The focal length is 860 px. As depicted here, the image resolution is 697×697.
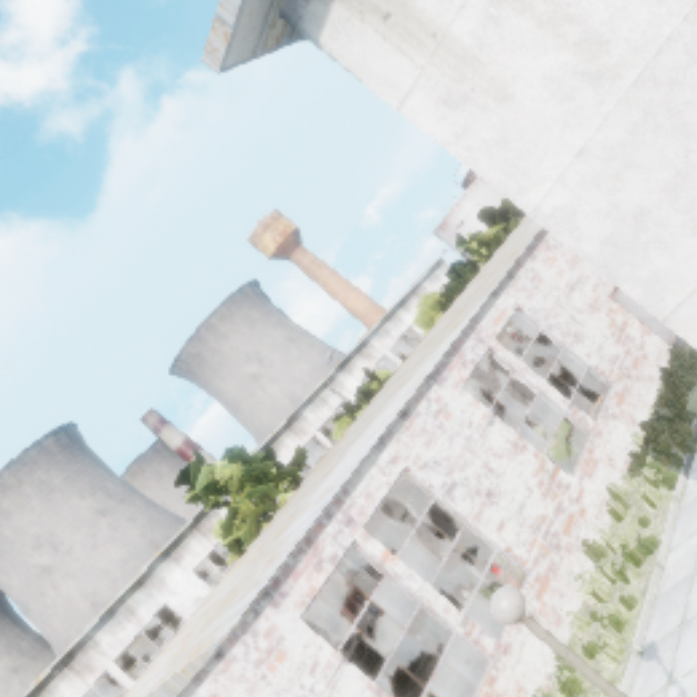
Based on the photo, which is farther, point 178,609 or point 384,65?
point 178,609

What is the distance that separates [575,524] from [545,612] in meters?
2.19

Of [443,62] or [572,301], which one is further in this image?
[572,301]

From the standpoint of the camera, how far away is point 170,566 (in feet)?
170

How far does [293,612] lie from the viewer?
15032 millimetres

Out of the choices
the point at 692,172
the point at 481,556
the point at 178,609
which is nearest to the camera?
the point at 692,172

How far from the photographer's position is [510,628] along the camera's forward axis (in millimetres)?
16374

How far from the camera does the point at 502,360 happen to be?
20528 millimetres

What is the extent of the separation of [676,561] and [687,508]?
52.3 inches

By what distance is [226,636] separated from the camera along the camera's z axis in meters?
14.3

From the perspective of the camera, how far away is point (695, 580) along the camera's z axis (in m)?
13.2

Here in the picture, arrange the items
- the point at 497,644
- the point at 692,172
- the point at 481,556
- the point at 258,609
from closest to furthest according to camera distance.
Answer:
the point at 692,172 → the point at 258,609 → the point at 497,644 → the point at 481,556

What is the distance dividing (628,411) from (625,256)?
51.1 ft

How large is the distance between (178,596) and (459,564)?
3336 cm

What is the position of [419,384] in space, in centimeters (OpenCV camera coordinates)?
(160, 65, 1866)

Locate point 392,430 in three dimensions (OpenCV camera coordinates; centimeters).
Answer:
(100, 149, 1788)

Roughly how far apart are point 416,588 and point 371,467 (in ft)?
7.59

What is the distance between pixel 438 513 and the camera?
94.3ft

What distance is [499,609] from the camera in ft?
26.1

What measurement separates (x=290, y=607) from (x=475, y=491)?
452 centimetres

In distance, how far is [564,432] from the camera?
20891mm

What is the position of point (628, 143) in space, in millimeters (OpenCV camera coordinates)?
(2071, -1507, 5960)
